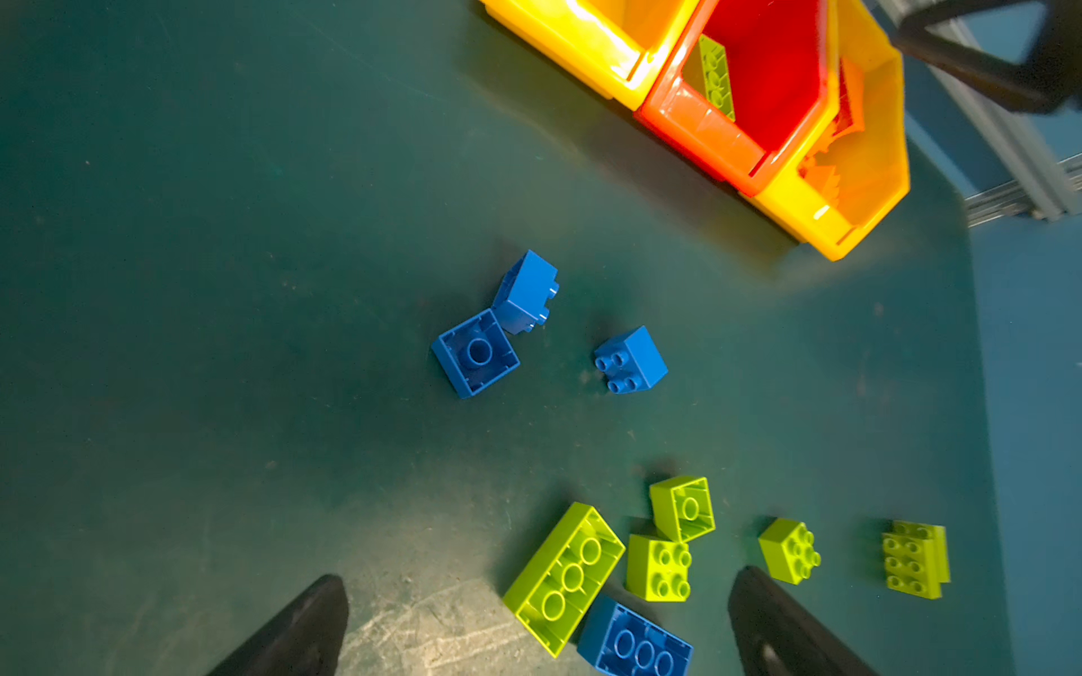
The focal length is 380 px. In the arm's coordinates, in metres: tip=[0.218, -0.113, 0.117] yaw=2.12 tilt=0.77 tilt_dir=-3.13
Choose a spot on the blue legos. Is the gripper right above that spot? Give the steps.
Blue legos: at (477, 351)
Going straight down, the gripper lands at: (433, 510)
Offset right in the picture ≈ 0.016 m
Offset up in the picture ≈ 0.074 m
Picture right, in the arm's axes = (cos(yaw), sin(yaw)) = (cos(2.12), sin(2.12)) = (-0.522, 0.853)
Picture up, in the arm's axes = (-sin(yaw), cos(yaw)) = (-0.853, -0.522)
Move = offset right × picture right + offset up × picture up = 0.016 × (-0.522, 0.853) + 0.074 × (-0.853, -0.522) = (-0.071, -0.025) m
Goal = tip + move = (0.218, -0.113) + (-0.071, -0.025) = (0.147, -0.138) m
Distance to move = √((-0.071)² + (-0.025)²) = 0.075 m
Lined up (within 0.02 m)? 0.075 ≥ 0.02, so no
